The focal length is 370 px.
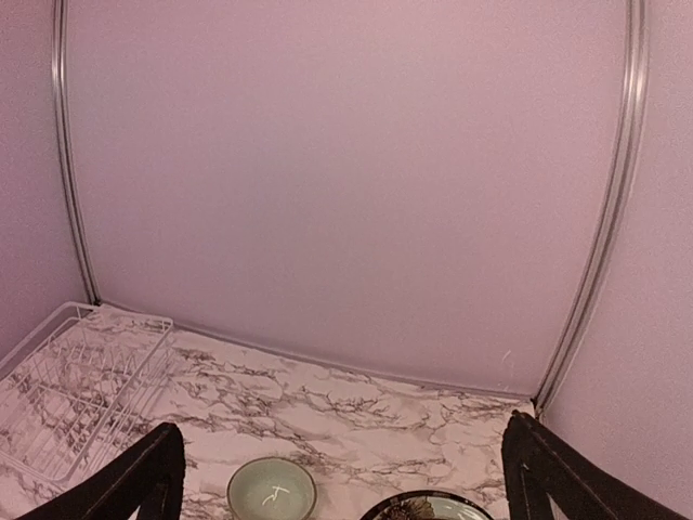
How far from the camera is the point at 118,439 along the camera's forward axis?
498 mm

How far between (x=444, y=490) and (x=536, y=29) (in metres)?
0.702

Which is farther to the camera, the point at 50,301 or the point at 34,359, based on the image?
the point at 50,301

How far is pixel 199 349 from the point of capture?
28.65 inches

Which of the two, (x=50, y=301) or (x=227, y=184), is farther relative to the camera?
(x=50, y=301)

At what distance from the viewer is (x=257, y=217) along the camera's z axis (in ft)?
2.286

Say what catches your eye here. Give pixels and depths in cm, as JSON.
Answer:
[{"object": "bowl", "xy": [271, 490], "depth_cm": 46.5}]

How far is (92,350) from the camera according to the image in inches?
26.74

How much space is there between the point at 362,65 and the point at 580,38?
34.9 cm

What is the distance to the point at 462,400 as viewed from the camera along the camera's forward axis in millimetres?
640

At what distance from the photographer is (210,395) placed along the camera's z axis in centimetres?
61.9

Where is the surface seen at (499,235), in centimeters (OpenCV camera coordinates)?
(27.0, -3.6, 58.1)

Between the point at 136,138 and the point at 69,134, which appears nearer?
the point at 136,138

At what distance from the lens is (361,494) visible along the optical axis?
46.7 cm

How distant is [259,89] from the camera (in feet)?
1.937

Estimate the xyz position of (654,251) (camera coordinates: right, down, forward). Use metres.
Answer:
(0.433, -0.007, 0.382)

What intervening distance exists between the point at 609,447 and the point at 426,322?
1.320ft

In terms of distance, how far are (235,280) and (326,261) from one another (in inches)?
8.52
